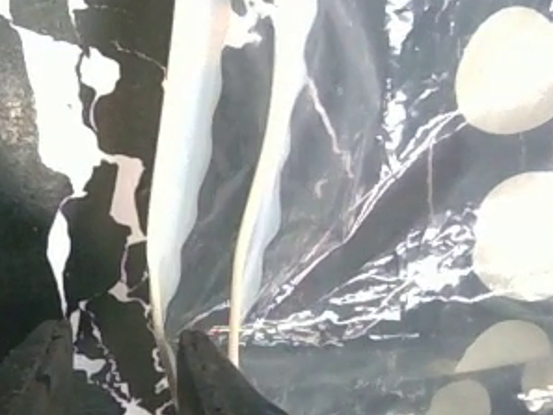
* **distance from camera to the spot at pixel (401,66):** 178 mm
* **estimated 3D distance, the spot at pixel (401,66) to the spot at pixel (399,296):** 56 mm
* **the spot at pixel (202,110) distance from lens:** 155 mm
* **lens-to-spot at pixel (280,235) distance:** 175 mm
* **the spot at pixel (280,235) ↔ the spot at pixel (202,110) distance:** 35 mm
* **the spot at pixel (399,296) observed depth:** 201 mm
